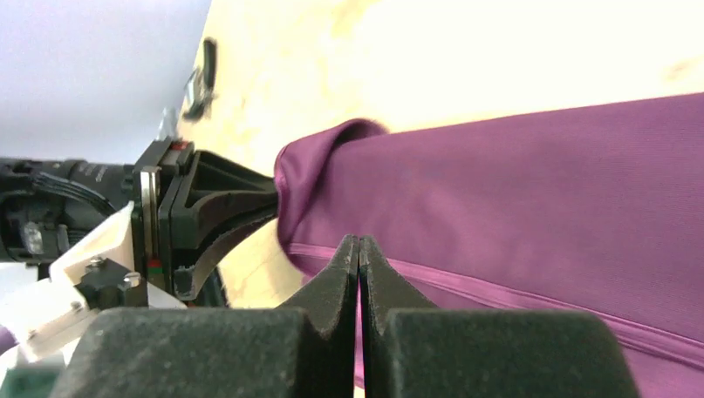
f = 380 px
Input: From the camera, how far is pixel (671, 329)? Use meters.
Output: 0.121 m
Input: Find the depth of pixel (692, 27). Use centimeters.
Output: 12.2 cm
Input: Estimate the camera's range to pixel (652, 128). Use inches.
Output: 5.0 in
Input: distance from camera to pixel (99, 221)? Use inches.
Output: 7.8 in
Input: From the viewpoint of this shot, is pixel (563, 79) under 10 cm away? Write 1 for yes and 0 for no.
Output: 0
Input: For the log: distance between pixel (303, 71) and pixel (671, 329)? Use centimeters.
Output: 28.0 cm
